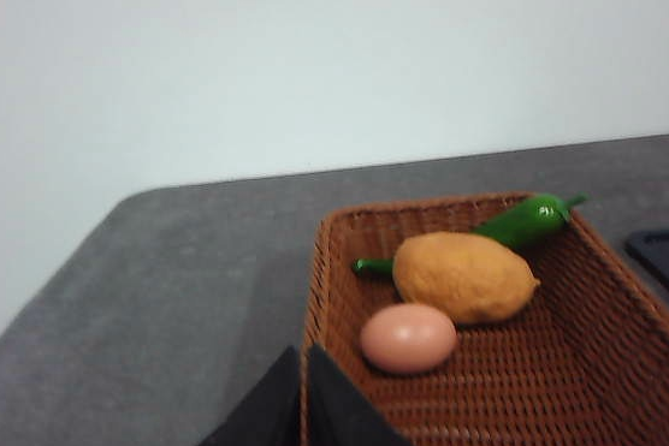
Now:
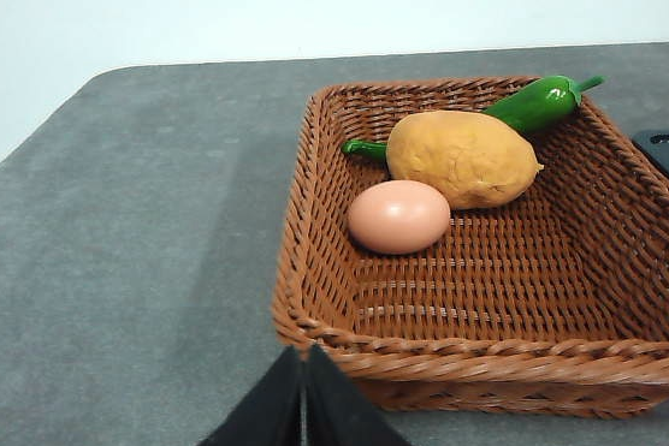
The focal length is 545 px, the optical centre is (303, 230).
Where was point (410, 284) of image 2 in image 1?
[424, 404]
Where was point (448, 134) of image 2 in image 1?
[447, 256]
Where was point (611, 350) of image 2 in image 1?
out of view
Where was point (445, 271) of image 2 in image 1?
[456, 388]
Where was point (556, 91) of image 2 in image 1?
[545, 210]
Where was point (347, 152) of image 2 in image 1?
[357, 270]
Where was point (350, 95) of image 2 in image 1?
[356, 216]
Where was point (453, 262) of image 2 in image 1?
[463, 379]
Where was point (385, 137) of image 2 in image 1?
[391, 255]
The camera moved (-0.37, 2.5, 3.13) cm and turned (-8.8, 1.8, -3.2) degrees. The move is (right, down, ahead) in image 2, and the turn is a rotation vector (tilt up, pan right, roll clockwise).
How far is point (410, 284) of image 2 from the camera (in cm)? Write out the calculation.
Same point in image 1: (424, 404)
Lens distortion: small
Without the rotation = (424, 404) rotated by (8.8, -1.8, 3.2) degrees = (395, 320)
Shift in y = 320 - 284 = 36 px
Pixels from centre = 320 - 230 = 90 px
Depth = (focal length · move down - pixels from centre · move ahead) / shift = (545 · 2.5 - 90 · 3.13) / 36 = (1362.5 - 281.7) / 36 = 1080.8 / 36 = 30.0 cm
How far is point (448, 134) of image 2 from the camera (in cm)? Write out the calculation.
Same point in image 1: (447, 256)
Lens distortion: small
Without the rotation = (447, 256) rotated by (8.8, -1.8, 3.2) degrees = (430, 180)
Shift in y = 180 - 134 = 46 px
Pixels from centre = 180 - 230 = -50 px
Depth = (focal length · move down - pixels from centre · move ahead) / shift = (545 · 2.5 - (-50) · 3.13) / 46 = (1362.5 - (-156.5)) / 46 = 1519 / 46 = 33.0 cm
